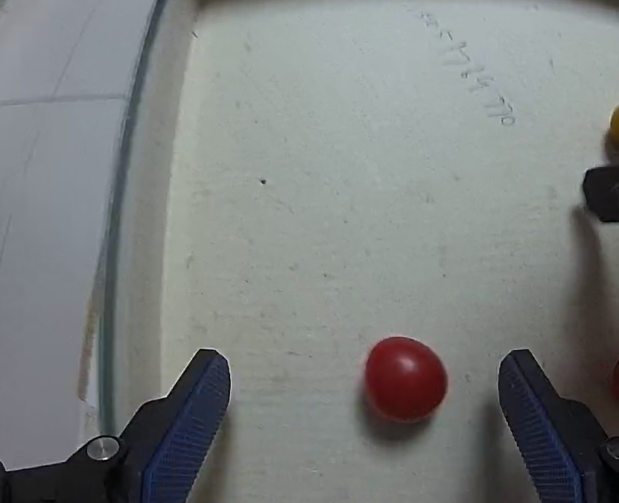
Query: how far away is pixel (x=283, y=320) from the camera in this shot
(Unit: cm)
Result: 14.3
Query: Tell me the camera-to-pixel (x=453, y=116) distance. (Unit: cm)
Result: 15.1
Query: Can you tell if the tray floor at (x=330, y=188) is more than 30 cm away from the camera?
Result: No
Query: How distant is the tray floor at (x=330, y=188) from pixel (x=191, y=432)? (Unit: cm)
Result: 9.0
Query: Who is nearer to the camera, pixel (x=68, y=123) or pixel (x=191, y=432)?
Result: pixel (x=191, y=432)
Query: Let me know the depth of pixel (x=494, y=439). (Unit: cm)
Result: 12.5
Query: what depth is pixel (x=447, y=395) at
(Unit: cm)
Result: 13.0
